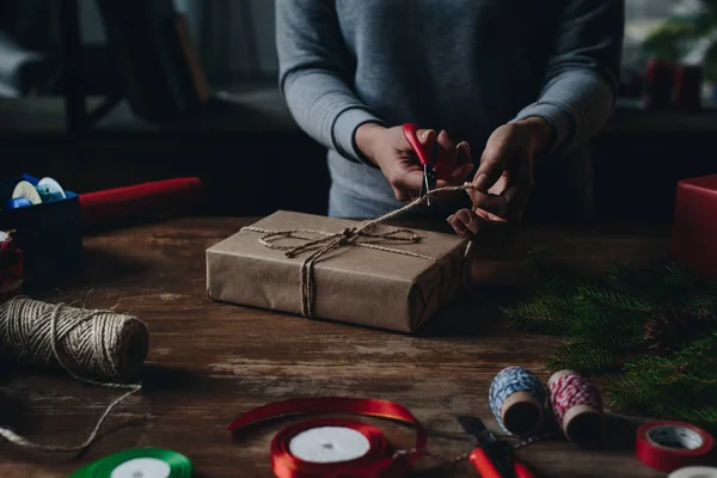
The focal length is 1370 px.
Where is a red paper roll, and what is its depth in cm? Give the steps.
Location: (141, 201)
Opposite edges: (81, 212), (203, 191)
Size in the image = √((203 - 81)² + (212 - 191)²) = 124 px
Actual size ≈ 17.8 cm
Depth = focal length × actual size / size in the image = 1370 × 17.8 / 124 = 196.7 cm
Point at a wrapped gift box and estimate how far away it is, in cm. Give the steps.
Location: (338, 271)
Opposite edges: (207, 264), (465, 279)
Size in the image = √((465 - 207)² + (279 - 264)²) = 258 px
Actual size ≈ 29.8 cm
Depth = focal length × actual size / size in the image = 1370 × 29.8 / 258 = 158.2 cm
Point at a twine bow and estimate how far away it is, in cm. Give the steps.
Location: (344, 241)
Opposite edges: (265, 246), (471, 187)
Size in the image = √((471 - 265)² + (246 - 187)²) = 214 px
Actual size ≈ 25.4 cm
Depth = focal length × actual size / size in the image = 1370 × 25.4 / 214 = 162.6 cm
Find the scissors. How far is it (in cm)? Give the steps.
Location: (423, 159)
Opposite edges: (412, 124), (429, 204)
Size in the image = √((429 - 412)² + (204 - 124)²) = 82 px
Actual size ≈ 10.2 cm
Depth = focal length × actual size / size in the image = 1370 × 10.2 / 82 = 170.4 cm
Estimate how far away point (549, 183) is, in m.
2.133
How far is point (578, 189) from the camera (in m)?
2.157
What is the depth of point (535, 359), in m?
1.471
